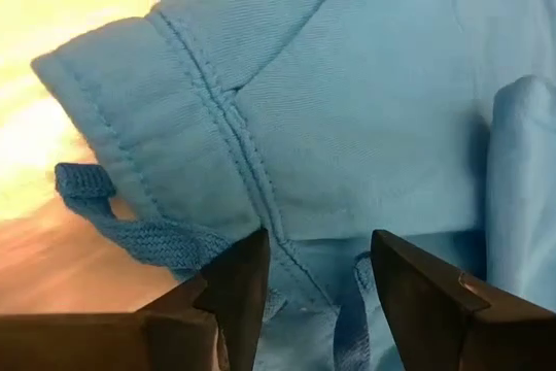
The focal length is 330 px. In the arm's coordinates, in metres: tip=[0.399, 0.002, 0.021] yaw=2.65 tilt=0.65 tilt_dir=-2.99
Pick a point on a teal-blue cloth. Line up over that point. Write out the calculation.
Teal-blue cloth: pixel (287, 116)
Spot straight below the gripper: (306, 244)
Error right in the image ≈ -0.007 m
Error up in the image ≈ 0.044 m
Image right, in the arm's axes = (cos(yaw), sin(yaw)) = (cos(2.65), sin(2.65)) = (-0.882, 0.472)
Image up, in the arm's axes = (-sin(yaw), cos(yaw)) = (-0.472, -0.882)
Move = error right * image right + error up * image up = -0.007 * (-0.882, 0.472) + 0.044 * (-0.472, -0.882) = (-0.015, -0.042) m
Target = tip + move = (0.399, 0.002) + (-0.015, -0.042) = (0.384, -0.040) m
Distance to move = sqrt((-0.015)^2 + (-0.042)^2) = 0.045 m
Lined up before moving (within 0.02 m)? 0.045 >= 0.02, so no
